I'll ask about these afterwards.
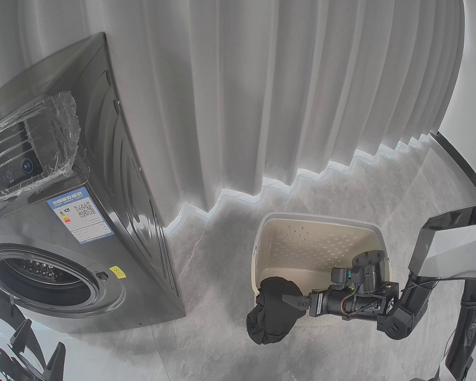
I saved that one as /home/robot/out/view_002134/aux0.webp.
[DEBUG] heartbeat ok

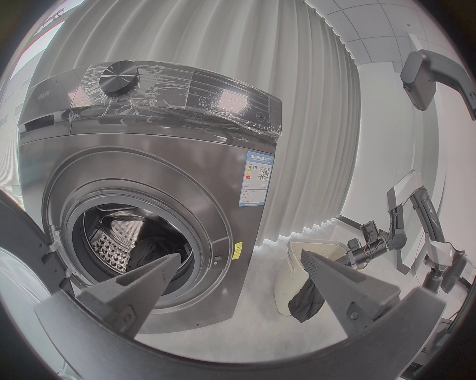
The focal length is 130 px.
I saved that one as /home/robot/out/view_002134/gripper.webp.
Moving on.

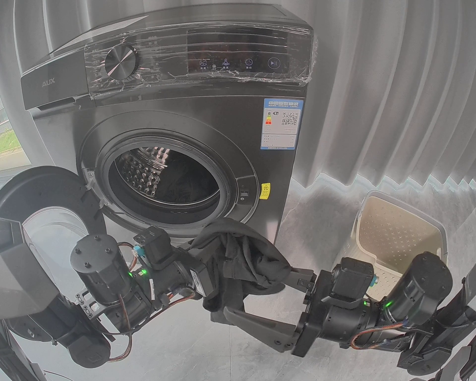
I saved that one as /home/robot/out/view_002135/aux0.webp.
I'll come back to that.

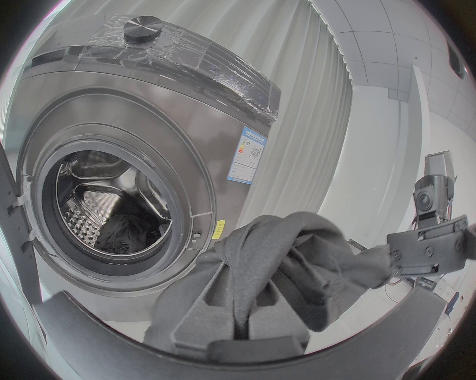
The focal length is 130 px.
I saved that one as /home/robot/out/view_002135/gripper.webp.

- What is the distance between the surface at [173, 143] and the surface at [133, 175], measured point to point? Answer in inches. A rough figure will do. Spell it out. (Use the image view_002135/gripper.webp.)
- thirteen inches
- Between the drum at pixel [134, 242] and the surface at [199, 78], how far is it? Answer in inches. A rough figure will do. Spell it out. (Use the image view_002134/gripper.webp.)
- twenty-five inches
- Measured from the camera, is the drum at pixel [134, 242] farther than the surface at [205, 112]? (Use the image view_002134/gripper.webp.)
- yes
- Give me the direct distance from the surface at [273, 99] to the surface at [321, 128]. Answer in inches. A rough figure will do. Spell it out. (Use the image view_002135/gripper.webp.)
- fifty-two inches
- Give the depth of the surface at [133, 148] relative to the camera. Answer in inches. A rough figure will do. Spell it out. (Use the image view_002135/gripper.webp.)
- six inches
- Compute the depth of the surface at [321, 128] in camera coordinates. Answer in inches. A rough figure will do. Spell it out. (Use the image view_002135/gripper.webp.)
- forty-six inches
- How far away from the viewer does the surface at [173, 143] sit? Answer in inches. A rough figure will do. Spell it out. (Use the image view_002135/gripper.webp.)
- seven inches
